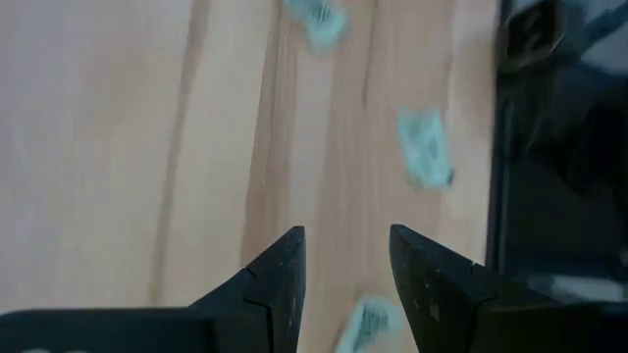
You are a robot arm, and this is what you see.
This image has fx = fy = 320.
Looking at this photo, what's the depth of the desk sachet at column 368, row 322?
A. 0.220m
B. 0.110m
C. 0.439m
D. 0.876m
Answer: A.
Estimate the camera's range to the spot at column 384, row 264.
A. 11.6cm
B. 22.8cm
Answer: B.
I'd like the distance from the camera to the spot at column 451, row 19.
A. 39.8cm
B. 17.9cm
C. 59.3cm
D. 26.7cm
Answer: D.
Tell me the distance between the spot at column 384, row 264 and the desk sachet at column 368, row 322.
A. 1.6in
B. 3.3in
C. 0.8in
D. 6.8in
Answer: A.
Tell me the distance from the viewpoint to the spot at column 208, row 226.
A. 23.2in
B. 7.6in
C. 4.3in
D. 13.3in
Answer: B.
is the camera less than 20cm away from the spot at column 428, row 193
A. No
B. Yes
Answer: A.
